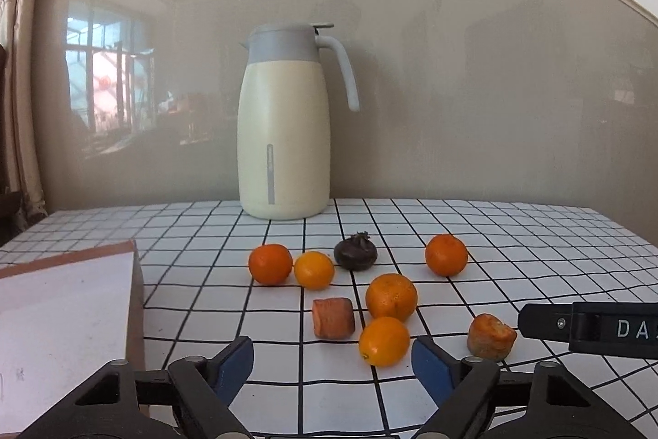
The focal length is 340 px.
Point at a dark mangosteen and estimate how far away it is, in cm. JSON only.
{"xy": [355, 253], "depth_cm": 33.1}
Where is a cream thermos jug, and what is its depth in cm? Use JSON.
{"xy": [283, 128], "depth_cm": 41.3}
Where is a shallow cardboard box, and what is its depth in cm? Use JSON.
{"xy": [46, 333], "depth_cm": 21.2}
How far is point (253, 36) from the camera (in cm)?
38.2
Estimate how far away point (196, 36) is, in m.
0.46
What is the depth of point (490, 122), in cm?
54.9
